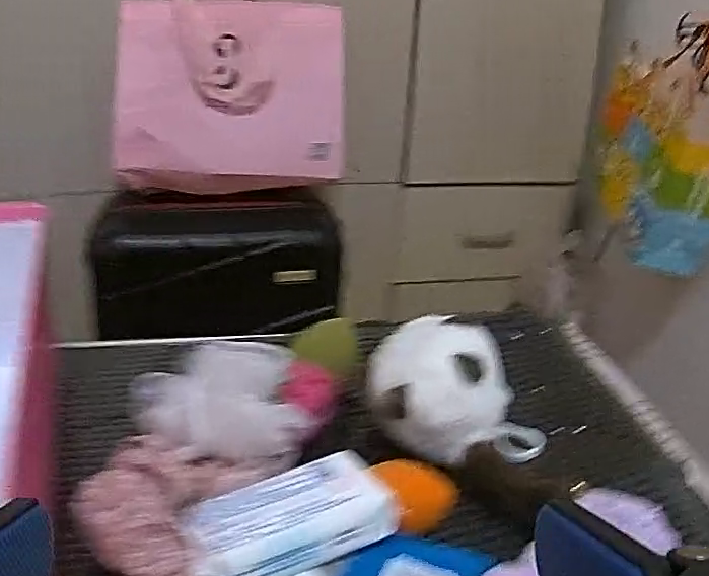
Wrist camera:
Input: 9 in: is the spot at (476, 552) farther than that from the camera? Return a boolean.
Output: true
Input: 16 in: is the spot at (36, 413) farther than that from the camera? Return a boolean.
Output: false
Input: 20 in: is the spot at (252, 264) farther than that from the camera? Return a boolean.
Output: true
Input: 90 in: is the spot at (98, 94) farther than that from the camera? Return a boolean.
Output: false
Input: 20 in: is the spot at (104, 41) farther than that from the camera? Return a boolean.
Output: true
Input: 72 in: is the spot at (234, 145) farther than that from the camera? Return a boolean.
Output: false
